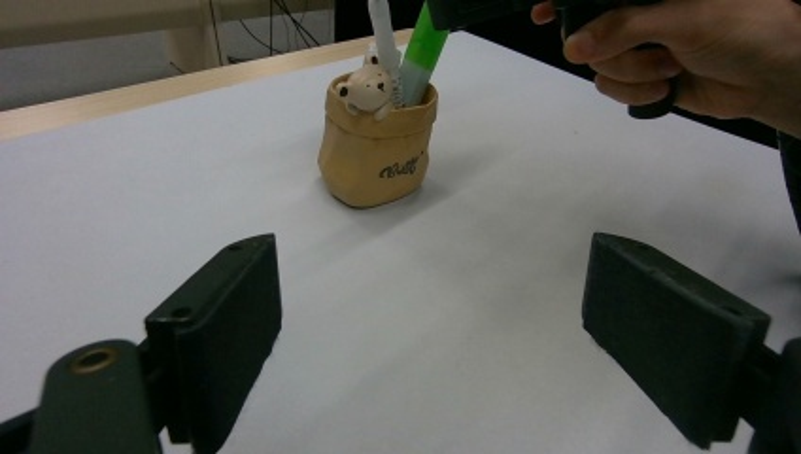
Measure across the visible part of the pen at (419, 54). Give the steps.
True span ~ 2.4 cm
Opposite edges: (406, 50), (438, 62)
Apparent span = sqrt((438 - 406)**2 + (62 - 50)**2) = 34 px
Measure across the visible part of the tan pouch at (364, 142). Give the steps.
True span ~ 7.4 cm
Opposite edges: (324, 137), (427, 151)
Apparent span = sqrt((427 - 324)**2 + (151 - 137)**2) = 104 px
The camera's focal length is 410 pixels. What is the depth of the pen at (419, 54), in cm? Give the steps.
Distance from the camera = focal length * true span / apparent span = 410 * 2.4 / 34 = 28.9 cm
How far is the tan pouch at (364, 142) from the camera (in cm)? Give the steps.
Distance from the camera = focal length * true span / apparent span = 410 * 7.4 / 104 = 29.2 cm
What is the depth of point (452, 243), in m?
0.290
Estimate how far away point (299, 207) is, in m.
0.300
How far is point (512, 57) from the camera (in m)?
0.602
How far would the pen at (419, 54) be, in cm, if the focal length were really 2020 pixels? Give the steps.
Distance from the camera = focal length * true span / apparent span = 2020 * 2.4 / 34 = 142.6 cm
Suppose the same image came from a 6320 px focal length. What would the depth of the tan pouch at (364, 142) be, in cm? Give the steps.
Distance from the camera = focal length * true span / apparent span = 6320 * 7.4 / 104 = 449.7 cm
